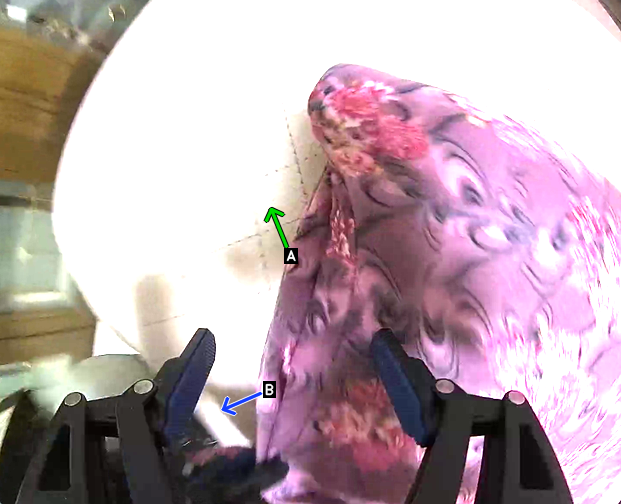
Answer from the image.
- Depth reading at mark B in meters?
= 0.175
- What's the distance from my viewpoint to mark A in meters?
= 0.169
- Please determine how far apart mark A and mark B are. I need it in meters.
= 0.155
